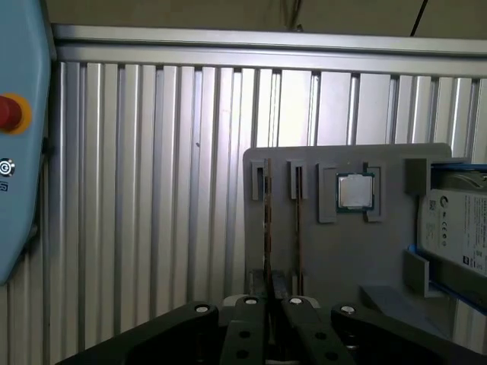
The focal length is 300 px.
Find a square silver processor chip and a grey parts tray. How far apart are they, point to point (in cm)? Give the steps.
Square silver processor chip: at (355, 186), depth ≈ 28.5 cm
Grey parts tray: at (352, 250), depth ≈ 30.0 cm
Gap in the image plane ≈ 6.4 cm
Depth gap = 30.0 − 28.5 = 1.5 cm
Total distance = √(gap in the image plane² + depth gap²) = √(6.4² + 1.5²) = 6.6 cm
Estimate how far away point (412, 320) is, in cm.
23.7
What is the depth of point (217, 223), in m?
0.309
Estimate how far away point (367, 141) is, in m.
0.296
